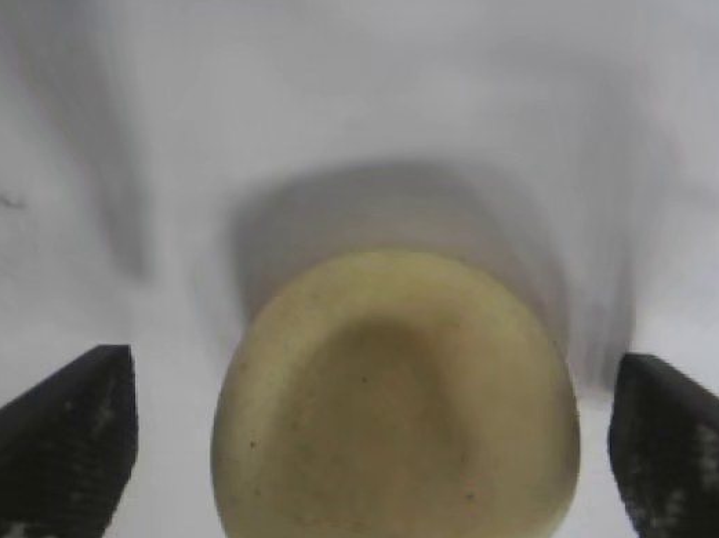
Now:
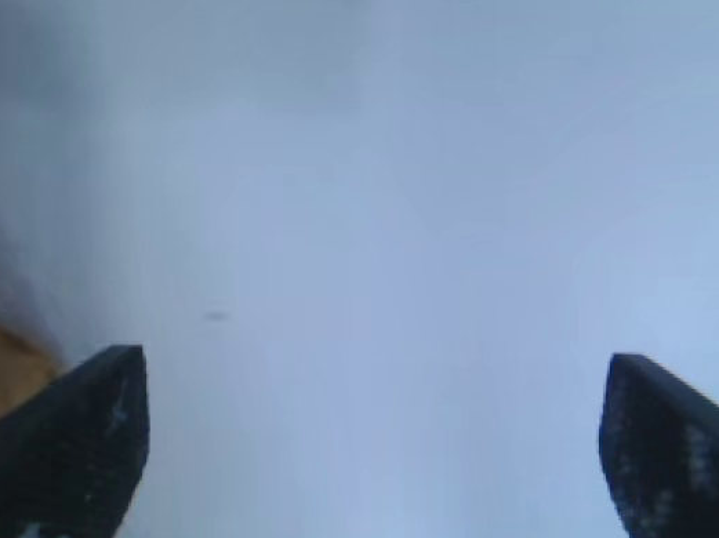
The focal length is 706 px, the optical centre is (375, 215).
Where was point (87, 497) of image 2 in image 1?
on the gripper
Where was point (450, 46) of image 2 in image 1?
out of view
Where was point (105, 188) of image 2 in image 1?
out of view
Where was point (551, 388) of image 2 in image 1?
[680, 314]
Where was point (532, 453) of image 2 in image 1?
hidden
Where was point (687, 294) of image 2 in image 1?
out of view
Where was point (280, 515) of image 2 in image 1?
[201, 528]
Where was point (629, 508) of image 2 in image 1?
on the gripper
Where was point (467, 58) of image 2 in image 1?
out of view
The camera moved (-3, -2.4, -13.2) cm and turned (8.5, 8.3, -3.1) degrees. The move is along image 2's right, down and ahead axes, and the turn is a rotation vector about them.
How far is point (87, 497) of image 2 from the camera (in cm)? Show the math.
Match in image 1: it moves with the camera, so can't triangulate
Estimated depth ≈ 9.8 cm
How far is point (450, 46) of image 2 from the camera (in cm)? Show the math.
Match in image 1: out of view, so can't triangulate
Estimated depth ≈ 24.6 cm
